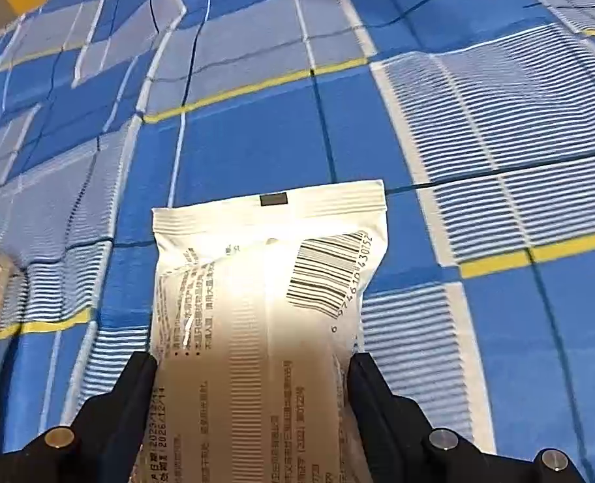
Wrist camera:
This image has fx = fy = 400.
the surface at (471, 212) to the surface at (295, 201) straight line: 90 mm
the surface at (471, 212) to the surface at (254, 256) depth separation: 51 mm
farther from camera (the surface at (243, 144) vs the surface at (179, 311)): the surface at (243, 144)
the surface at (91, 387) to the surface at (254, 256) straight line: 117 mm
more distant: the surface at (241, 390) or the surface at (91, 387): the surface at (91, 387)
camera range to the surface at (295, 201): 125 mm
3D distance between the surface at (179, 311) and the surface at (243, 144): 141 mm
